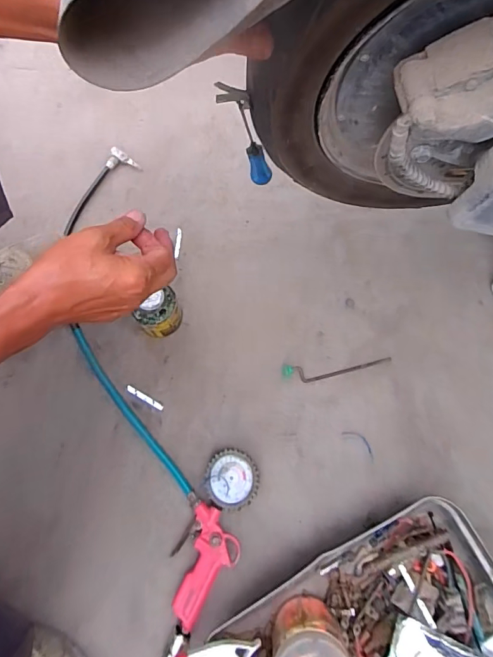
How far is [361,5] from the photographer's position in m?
0.242

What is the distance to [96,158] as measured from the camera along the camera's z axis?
721 mm

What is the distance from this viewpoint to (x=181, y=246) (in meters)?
0.694

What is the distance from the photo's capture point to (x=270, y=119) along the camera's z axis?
1.135ft

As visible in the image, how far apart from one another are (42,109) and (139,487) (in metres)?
0.690

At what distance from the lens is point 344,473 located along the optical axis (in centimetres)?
63.4

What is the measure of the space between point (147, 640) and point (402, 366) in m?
0.481

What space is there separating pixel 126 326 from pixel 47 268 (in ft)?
1.110

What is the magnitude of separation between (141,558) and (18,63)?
89.6 centimetres

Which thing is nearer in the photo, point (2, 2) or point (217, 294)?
point (2, 2)

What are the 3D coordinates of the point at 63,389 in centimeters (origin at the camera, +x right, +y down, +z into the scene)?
(-26.9, 7.4, 64.4)

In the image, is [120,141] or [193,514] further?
[120,141]

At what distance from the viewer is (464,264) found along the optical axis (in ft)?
2.351

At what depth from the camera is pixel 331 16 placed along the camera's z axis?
24.7 cm

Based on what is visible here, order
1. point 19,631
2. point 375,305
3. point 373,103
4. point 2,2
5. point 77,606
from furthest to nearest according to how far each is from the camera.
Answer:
1. point 375,305
2. point 77,606
3. point 19,631
4. point 373,103
5. point 2,2

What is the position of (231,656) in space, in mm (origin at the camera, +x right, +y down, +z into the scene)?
(-18, 333, 526)

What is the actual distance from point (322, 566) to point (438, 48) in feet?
1.822

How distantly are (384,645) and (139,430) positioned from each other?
0.394 meters

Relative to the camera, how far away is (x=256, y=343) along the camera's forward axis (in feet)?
2.181

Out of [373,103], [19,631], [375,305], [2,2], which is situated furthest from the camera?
[375,305]

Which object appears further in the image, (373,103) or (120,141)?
(120,141)

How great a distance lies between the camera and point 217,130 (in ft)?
2.451

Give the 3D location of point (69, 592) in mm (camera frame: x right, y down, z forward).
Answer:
(-223, 314, 600)
